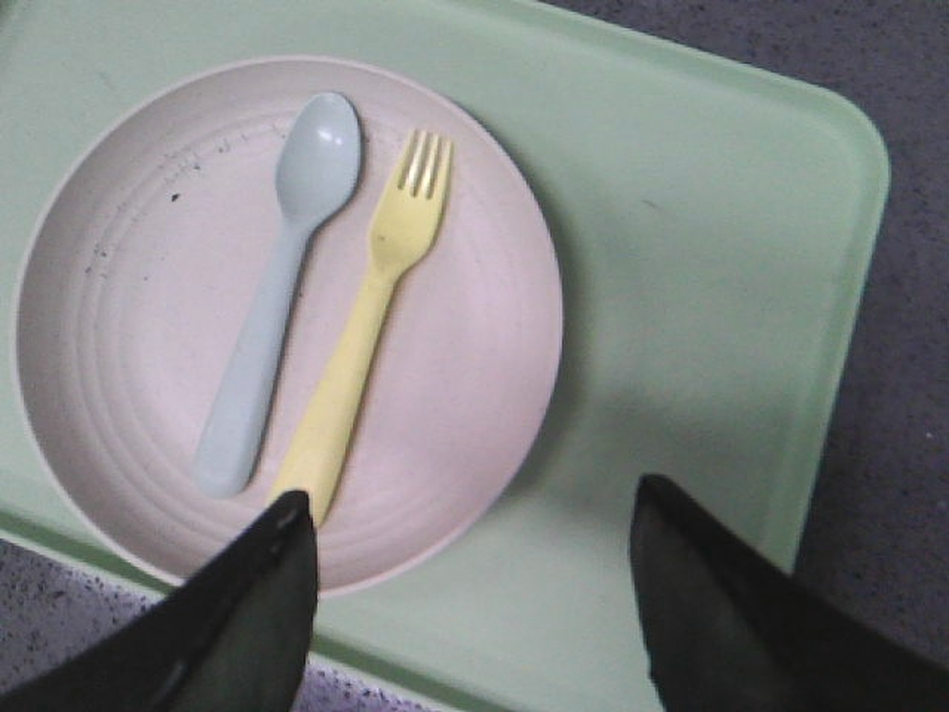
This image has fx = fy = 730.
Report the horizontal and vertical correction that brings the gripper in line with the fork at (x=409, y=208). Roughly is fine.
=> left 3 centimetres and up 2 centimetres
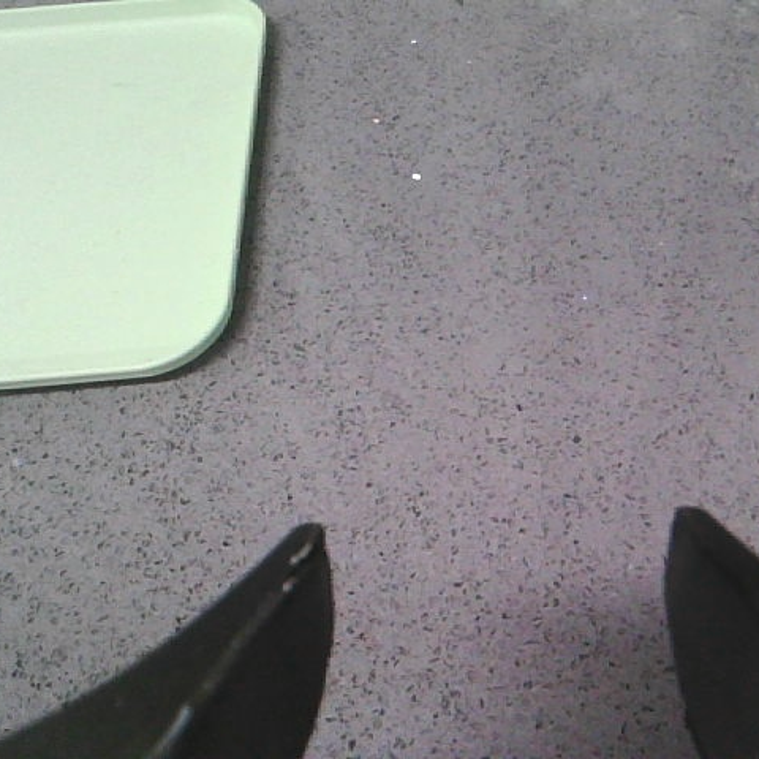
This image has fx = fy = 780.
Report the horizontal and vertical correction that brings the gripper in line with the tray at (x=124, y=98). Roughly is fine.
=> left 21 centimetres and up 5 centimetres
